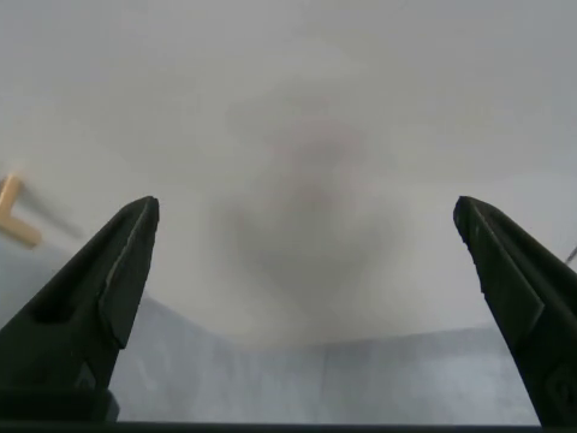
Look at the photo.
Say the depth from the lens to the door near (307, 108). 25.3 centimetres.
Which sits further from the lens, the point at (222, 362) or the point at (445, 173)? The point at (222, 362) is the farther one.
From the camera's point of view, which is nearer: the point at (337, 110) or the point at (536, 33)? the point at (536, 33)
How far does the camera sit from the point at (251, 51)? Its depth is about 22.3 centimetres.
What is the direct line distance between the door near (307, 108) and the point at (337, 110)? My estimate is 1.9 centimetres.
